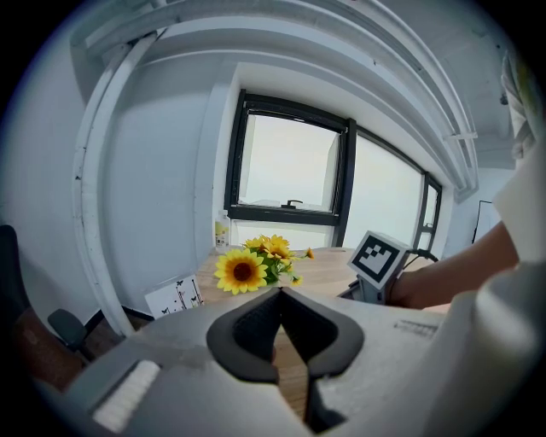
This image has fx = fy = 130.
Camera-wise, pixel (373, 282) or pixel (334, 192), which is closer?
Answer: Pixel (373, 282) is the nearer one.
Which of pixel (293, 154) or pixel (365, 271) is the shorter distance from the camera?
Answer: Going with pixel (365, 271).
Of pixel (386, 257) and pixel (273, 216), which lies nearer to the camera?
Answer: That's pixel (386, 257).
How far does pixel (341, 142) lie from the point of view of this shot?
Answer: Roughly 0.896 m from the viewpoint.
